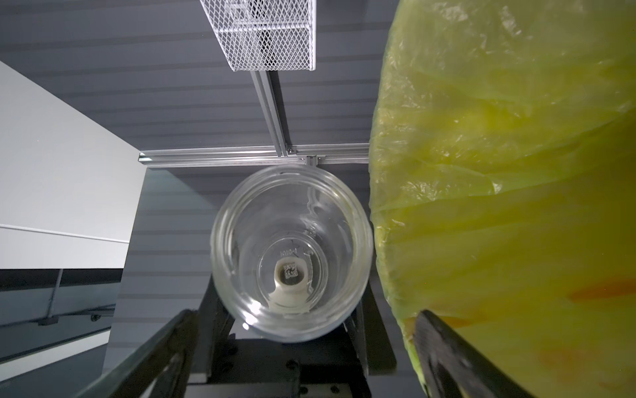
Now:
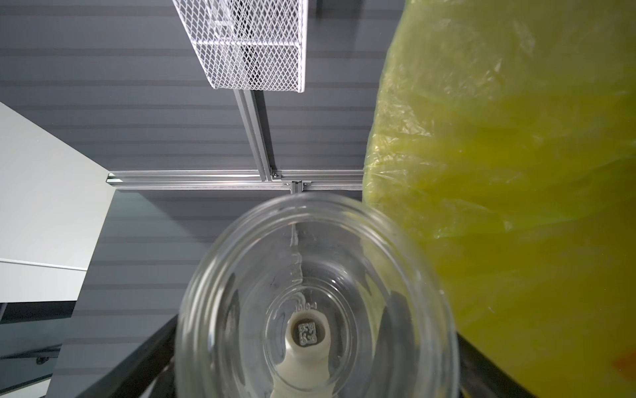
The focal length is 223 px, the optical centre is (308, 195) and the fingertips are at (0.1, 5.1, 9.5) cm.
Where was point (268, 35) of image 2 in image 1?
[281, 20]
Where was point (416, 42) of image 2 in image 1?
[413, 23]
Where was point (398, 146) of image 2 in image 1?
[400, 119]
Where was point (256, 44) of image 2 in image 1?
[271, 28]
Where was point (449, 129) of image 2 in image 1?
[445, 101]
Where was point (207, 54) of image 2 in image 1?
[228, 41]
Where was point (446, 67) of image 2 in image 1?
[440, 45]
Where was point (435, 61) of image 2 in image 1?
[430, 40]
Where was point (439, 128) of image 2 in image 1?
[436, 101]
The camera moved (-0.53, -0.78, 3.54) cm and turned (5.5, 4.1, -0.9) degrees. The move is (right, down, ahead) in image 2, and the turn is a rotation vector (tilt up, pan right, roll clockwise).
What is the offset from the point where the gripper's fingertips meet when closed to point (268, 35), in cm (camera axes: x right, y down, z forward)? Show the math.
Match in image 1: (281, 20)
Lens distortion: small, but non-square pixels can throw off triangulation
Depth ≈ 20.3 cm
Right of the camera ≈ -3.6 cm
Down from the camera ≈ -13.5 cm
Offset = (right, down, depth) - fingertips = (-3.6, -13.5, 20.3) - (0.1, 5.1, 9.5) = (-3.7, -18.6, 10.8) cm
Between the fingers? no
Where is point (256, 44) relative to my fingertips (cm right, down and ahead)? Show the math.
Match in image 1: (271, 28)
Lens distortion: small, but non-square pixels can throw off triangulation
Depth ≈ 20.4 cm
Right of the camera ≈ -4.7 cm
Down from the camera ≈ -12.9 cm
Offset = (right, down, depth) - fingertips = (-4.7, -12.9, 20.4) - (0.1, 5.1, 9.5) = (-4.8, -18.0, 10.9) cm
Between the fingers? no
